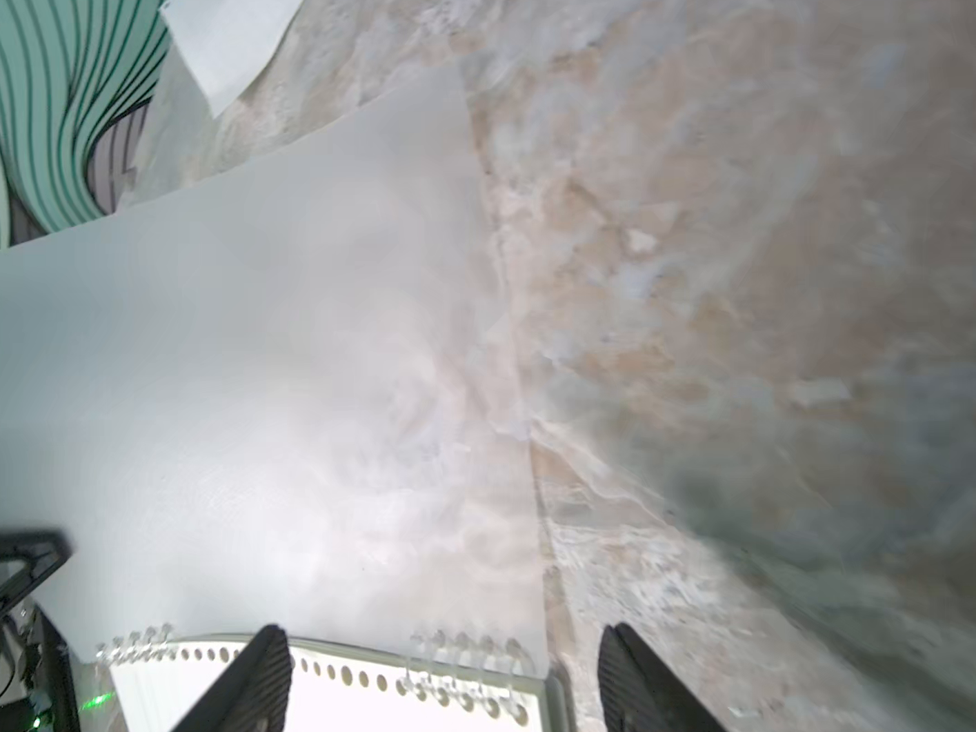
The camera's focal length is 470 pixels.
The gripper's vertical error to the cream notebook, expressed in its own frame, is 81 millimetres down.
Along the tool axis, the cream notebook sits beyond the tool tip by 30 millimetres.
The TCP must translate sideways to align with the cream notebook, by 5 millimetres left.
